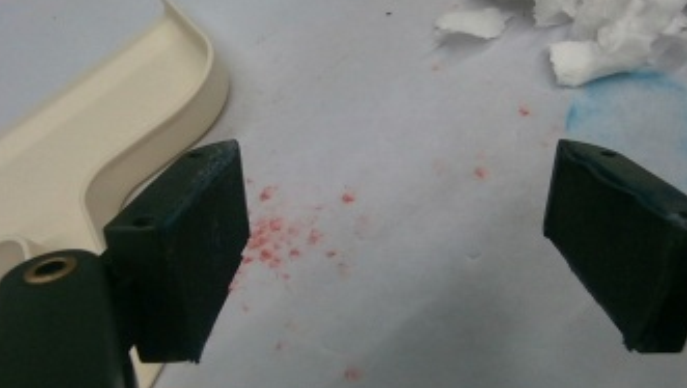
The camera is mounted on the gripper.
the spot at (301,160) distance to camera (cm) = 17
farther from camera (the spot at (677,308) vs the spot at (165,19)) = spot at (165,19)
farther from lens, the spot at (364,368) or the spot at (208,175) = spot at (364,368)
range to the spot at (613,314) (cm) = 8
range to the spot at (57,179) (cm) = 21
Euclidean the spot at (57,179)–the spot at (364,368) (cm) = 16
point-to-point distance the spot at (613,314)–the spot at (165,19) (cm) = 24
